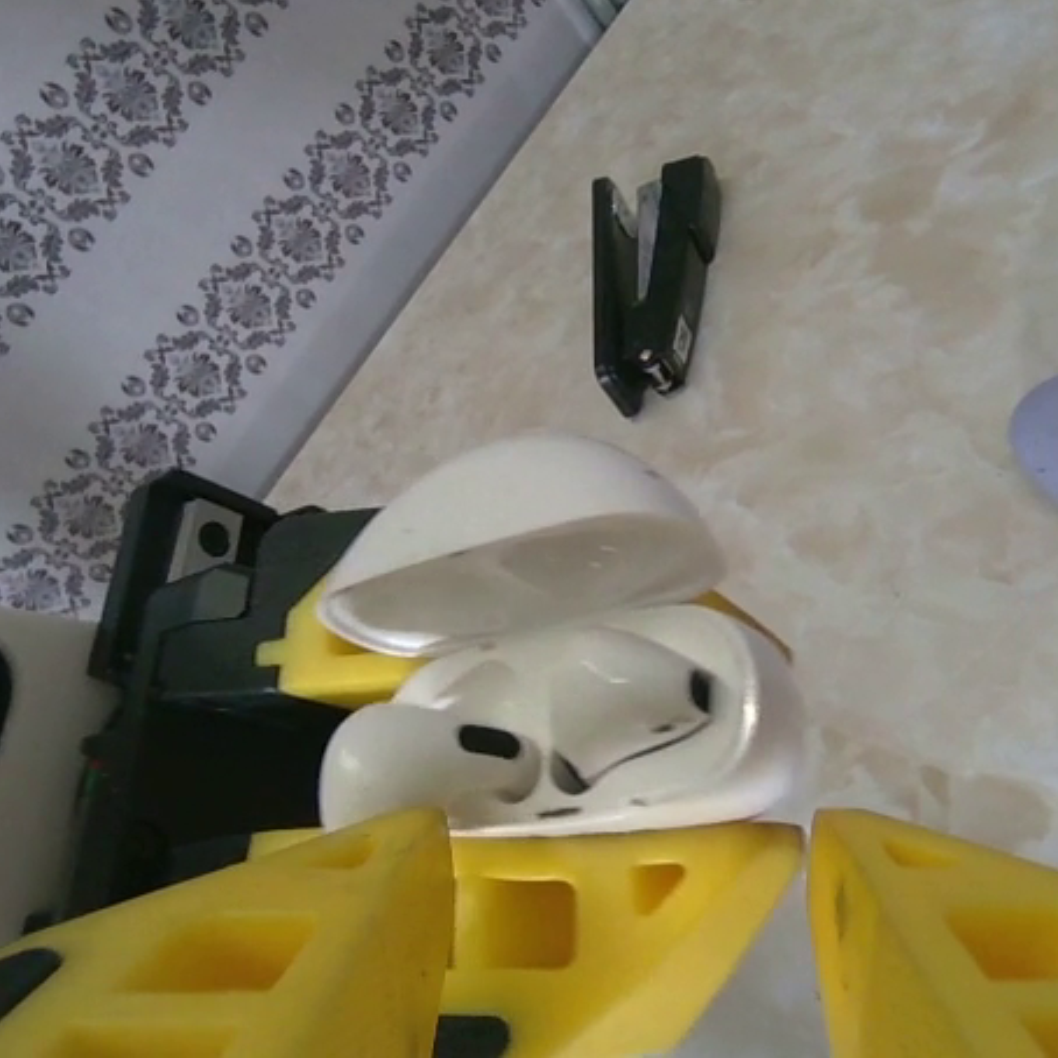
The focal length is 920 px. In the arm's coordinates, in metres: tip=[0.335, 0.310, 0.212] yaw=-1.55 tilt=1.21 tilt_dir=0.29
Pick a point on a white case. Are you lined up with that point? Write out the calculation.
White case: at (555, 551)
Where the gripper would land, going straight down: (664, 870)
Gap right in the image ≈ 0.005 m, ignoring height (the point only appears left of the landing spot because of the viewpoint)
Gap up in the image ≈ 0.025 m
Image right, in the arm's axes = (cos(yaw), sin(yaw)) = (cos(-1.55), sin(-1.55)) = (0.021, -1.000)
Image up, in the arm's axes = (-sin(yaw), cos(yaw)) = (1.000, 0.021)
Move = gap right × image right + gap up × image up = 0.005 × (0.021, -1.000) + 0.025 × (1.000, 0.021) = (0.025, -0.004) m
New position = tip + move = (0.335, 0.310) + (0.025, -0.004) = (0.360, 0.306) m
Length of the move = √(0.025² + (-0.004)²) = 0.025 m
Lined up (within 0.02 m)? 0.025 ≥ 0.02, so no
